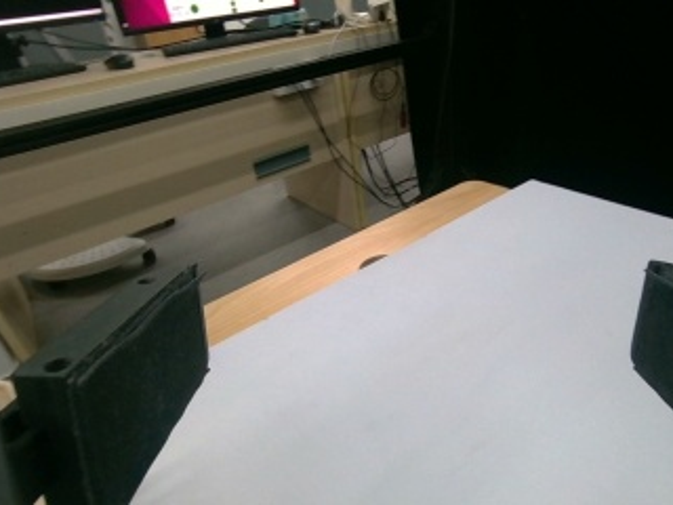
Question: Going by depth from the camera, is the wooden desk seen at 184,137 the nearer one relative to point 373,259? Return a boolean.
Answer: false

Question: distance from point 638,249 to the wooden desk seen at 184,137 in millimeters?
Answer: approximately 1238 mm

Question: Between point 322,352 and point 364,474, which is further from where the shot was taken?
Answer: point 322,352

